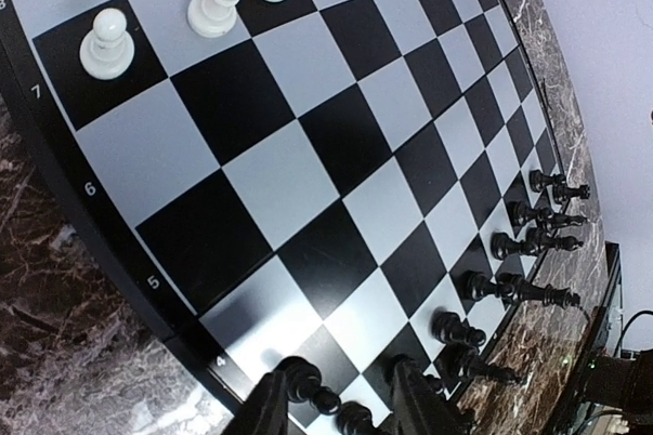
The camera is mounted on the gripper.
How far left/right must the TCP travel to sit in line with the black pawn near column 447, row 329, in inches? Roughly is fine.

Close to 2 in to the right.

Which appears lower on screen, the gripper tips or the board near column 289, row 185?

The gripper tips are lower in the frame.

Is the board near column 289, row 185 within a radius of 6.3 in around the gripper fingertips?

Yes

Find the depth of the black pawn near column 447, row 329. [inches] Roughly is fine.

6 in or so.

